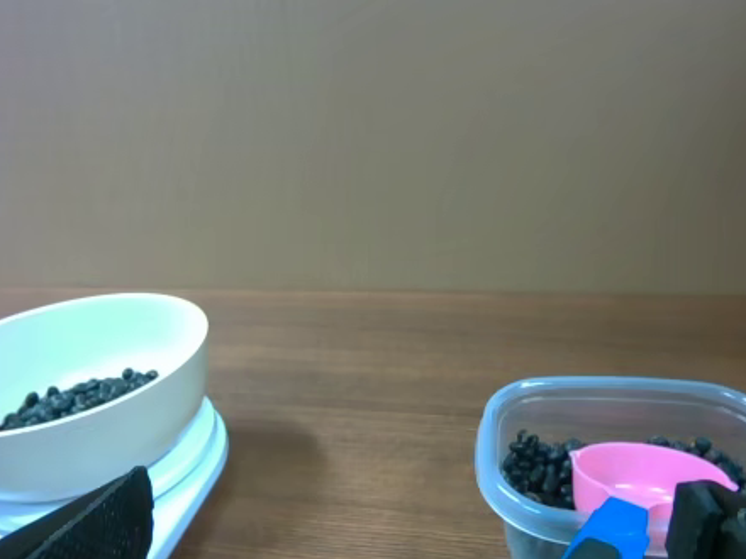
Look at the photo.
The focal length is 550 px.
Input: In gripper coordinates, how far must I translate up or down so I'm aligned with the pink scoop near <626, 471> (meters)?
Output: It's 0.137 meters down.
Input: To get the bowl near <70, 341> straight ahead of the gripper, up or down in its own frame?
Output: It's down in the gripper's frame.
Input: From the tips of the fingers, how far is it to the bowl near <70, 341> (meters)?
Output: Close to 0.393 meters.
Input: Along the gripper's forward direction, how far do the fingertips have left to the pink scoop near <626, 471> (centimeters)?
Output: Looks like 16.3 centimeters.
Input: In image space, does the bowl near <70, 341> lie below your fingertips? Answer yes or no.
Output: No.
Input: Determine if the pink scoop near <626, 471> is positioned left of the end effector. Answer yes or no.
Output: No
